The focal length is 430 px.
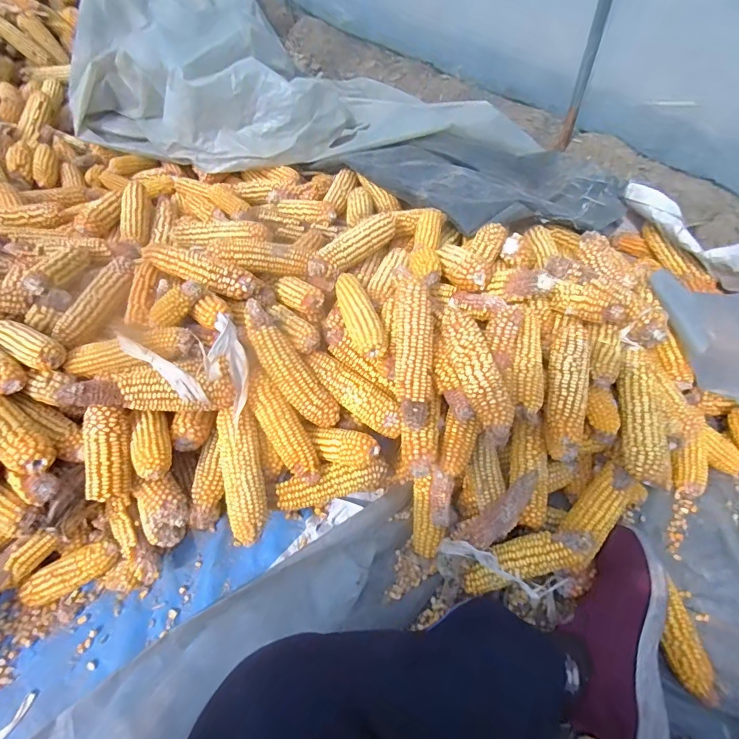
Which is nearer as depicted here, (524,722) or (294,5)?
(524,722)

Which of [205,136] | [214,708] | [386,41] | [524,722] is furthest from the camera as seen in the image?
[386,41]

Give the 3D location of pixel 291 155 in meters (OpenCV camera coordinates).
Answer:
(-0.180, -0.492, 1.000)

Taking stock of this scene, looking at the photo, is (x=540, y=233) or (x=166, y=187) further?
(x=166, y=187)

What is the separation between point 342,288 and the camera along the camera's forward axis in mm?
634

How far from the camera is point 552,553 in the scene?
21.36 inches

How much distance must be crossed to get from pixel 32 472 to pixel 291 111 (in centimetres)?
84.5

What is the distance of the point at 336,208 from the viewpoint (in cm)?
86.2

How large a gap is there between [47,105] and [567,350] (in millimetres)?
1387

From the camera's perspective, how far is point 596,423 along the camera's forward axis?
1.923 ft

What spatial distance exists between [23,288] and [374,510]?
595 mm

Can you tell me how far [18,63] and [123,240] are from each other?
0.985m

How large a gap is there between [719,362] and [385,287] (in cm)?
55.6

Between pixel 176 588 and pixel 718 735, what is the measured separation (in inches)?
28.34

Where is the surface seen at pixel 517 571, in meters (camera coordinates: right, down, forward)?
(0.188, 0.256, 0.552)

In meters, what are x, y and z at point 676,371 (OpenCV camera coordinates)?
(0.487, 0.004, 0.690)

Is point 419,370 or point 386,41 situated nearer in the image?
point 419,370

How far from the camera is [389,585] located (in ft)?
1.980

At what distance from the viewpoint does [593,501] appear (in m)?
0.595

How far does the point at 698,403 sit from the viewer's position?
2.373ft

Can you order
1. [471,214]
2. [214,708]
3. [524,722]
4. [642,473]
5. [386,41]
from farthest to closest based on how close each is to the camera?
[386,41]
[471,214]
[642,473]
[524,722]
[214,708]

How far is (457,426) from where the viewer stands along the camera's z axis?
571mm

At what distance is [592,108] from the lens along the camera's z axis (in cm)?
124.7
